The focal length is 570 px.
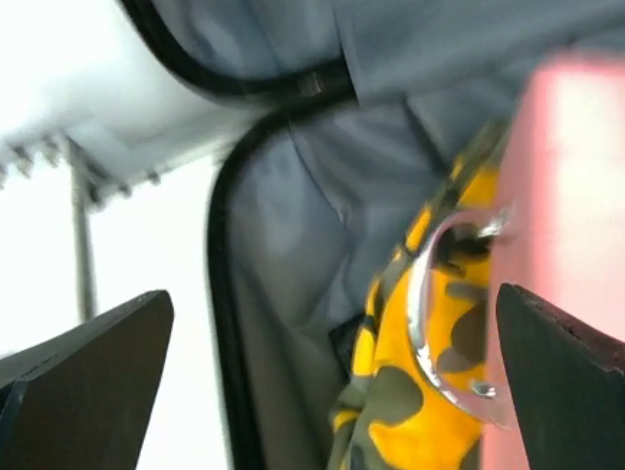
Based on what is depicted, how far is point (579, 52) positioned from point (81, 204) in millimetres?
428

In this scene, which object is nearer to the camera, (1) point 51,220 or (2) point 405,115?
(2) point 405,115

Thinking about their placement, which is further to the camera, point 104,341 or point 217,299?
point 217,299

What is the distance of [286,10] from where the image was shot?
0.386m

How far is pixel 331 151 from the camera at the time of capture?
0.364m

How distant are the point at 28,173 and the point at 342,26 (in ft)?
1.180

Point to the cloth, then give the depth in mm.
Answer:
(424,466), 267 mm

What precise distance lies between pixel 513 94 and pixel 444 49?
5.1cm

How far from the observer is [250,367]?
29.9 centimetres

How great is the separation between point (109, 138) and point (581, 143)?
0.495m

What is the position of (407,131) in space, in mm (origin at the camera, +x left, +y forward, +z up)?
(-59, 357, 66)

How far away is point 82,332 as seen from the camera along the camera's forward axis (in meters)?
0.114

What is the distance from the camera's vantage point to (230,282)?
0.320m

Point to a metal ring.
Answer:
[426,309]

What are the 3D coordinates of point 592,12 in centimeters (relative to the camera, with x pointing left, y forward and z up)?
(-16.6, 32.5, 13.2)

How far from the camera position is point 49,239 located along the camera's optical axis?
20.54 inches

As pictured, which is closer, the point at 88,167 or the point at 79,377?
the point at 79,377

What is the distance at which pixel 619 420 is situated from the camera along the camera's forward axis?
0.080 metres

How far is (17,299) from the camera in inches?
19.73
